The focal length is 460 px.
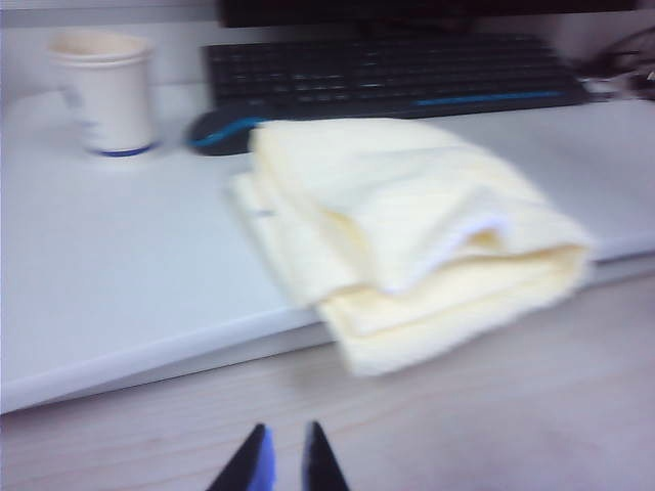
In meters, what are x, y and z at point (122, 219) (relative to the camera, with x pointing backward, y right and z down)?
(-0.315, -0.145, -0.019)

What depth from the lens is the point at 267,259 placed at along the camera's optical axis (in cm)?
28.6

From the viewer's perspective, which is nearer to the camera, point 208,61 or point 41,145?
point 41,145

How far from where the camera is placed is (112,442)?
0.24m

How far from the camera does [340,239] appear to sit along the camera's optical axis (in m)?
0.27

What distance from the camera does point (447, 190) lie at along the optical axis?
28.5 cm

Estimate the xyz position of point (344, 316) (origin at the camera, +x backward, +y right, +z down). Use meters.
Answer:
(-0.239, 0.004, 0.036)

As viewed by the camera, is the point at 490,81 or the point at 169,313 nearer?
the point at 169,313

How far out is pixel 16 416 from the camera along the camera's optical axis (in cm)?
25.0

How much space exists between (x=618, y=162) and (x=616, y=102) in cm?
18.4

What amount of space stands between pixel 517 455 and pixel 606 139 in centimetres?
35.1

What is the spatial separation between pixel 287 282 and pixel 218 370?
7.0 centimetres

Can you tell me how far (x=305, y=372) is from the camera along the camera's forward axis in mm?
281

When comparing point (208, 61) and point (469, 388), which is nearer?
point (469, 388)

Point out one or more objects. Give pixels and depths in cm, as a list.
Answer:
- cloth (409, 230): 25.5 cm

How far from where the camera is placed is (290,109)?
1.478 feet

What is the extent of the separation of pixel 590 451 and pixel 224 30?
54.9 cm

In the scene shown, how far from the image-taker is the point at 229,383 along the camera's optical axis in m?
0.27
